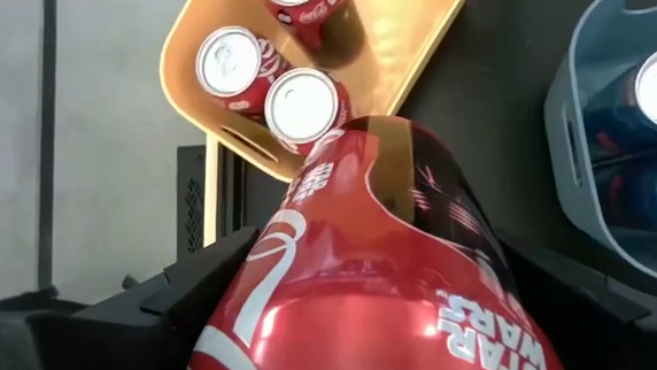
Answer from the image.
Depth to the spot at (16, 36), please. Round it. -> 61 in
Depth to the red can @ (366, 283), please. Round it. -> 2 in
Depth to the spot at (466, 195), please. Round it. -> 4 in
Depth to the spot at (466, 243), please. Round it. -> 3 in
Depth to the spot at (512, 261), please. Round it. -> 3 in
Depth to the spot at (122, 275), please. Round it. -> 54 in
